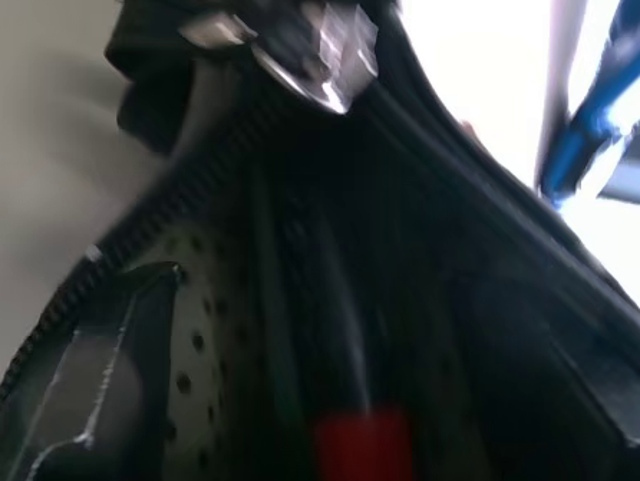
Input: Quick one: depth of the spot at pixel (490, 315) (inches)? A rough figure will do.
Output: around 3 in
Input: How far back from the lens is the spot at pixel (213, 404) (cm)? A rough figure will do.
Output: around 8 cm
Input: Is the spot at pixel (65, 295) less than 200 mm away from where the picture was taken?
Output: yes
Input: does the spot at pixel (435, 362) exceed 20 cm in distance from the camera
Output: no
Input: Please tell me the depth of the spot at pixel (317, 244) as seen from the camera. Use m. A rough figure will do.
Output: around 0.09 m
